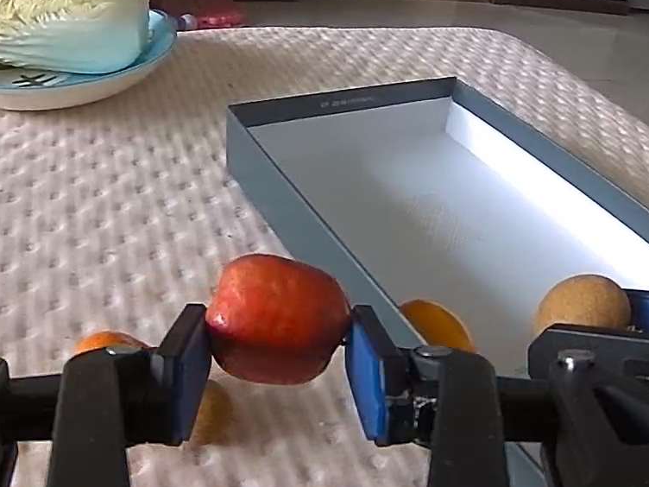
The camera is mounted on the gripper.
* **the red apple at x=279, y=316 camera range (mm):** 140
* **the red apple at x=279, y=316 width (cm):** 3.1
